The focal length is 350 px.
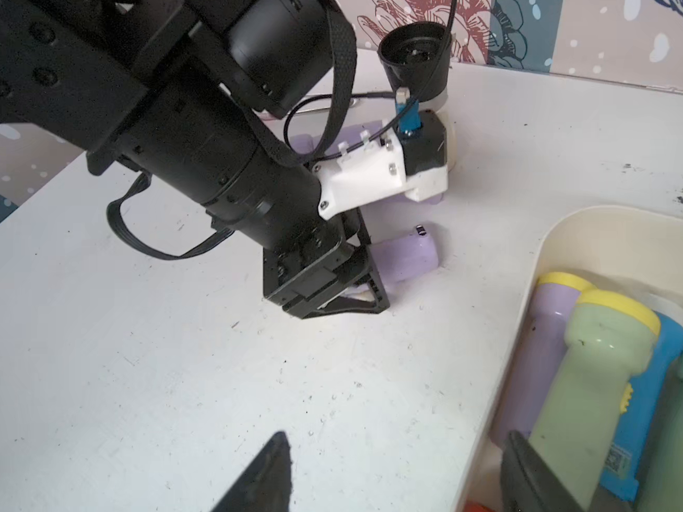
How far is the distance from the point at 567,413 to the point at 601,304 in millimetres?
61

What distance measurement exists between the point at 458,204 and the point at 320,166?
0.556 feet

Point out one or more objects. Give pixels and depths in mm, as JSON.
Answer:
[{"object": "cream storage box", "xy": [603, 230], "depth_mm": 225}]

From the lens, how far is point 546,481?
0.229ft

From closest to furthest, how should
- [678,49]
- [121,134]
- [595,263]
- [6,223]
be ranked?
1. [121,134]
2. [595,263]
3. [678,49]
4. [6,223]

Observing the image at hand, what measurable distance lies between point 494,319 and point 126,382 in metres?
0.338

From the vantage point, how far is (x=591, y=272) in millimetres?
261

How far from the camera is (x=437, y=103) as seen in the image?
30.3cm

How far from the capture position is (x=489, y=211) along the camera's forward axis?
33.0 cm

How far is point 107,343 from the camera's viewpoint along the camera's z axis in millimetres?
395

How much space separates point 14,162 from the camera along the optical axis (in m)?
0.613

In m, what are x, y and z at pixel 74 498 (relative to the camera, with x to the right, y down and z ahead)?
(-0.207, 0.180, 0.321)

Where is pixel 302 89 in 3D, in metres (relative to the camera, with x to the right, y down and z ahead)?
(-0.019, -0.084, 0.192)

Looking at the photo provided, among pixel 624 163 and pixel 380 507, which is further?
pixel 624 163

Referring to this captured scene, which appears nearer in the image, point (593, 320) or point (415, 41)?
point (593, 320)

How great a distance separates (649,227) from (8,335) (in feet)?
2.019

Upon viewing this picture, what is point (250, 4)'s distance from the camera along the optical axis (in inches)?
6.49

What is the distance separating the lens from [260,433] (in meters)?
0.297
